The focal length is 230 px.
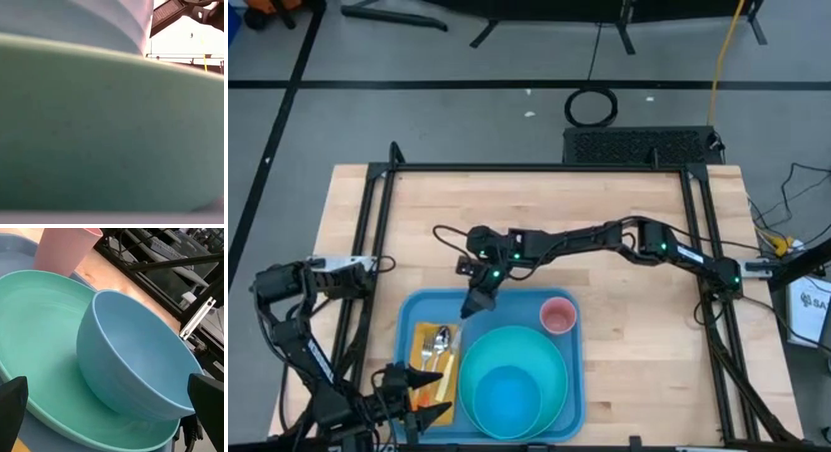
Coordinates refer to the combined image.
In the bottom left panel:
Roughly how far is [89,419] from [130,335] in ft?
0.41

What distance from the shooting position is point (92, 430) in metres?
0.21

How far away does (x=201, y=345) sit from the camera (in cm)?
71.4

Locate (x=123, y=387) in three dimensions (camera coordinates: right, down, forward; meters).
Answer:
(0.008, 0.038, 0.183)

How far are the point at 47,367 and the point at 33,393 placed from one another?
0.04 m

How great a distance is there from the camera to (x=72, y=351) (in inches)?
10.83

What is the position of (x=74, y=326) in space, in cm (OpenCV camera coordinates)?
(-5.4, -2.0, 31.7)

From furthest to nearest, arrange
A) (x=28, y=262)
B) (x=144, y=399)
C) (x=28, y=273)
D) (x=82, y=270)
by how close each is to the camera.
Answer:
(x=82, y=270), (x=28, y=262), (x=28, y=273), (x=144, y=399)

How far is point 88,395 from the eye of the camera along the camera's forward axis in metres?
0.24

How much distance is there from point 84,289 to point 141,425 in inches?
8.38

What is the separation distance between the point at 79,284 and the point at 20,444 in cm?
24.9

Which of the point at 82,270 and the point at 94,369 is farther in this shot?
the point at 82,270

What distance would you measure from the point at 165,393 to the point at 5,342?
0.608 feet

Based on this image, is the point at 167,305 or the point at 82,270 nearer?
the point at 82,270

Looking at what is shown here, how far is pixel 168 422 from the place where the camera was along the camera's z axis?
0.25m

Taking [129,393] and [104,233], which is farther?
[104,233]

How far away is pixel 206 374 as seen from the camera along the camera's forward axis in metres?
0.73

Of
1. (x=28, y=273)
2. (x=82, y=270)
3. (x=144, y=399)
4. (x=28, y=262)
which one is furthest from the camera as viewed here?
(x=82, y=270)

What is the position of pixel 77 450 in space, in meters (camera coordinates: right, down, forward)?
(-0.030, 0.094, 0.188)

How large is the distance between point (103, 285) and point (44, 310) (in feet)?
0.82

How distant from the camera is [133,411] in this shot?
200 millimetres

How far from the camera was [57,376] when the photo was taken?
232 mm

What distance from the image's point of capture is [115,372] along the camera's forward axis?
0.593 feet
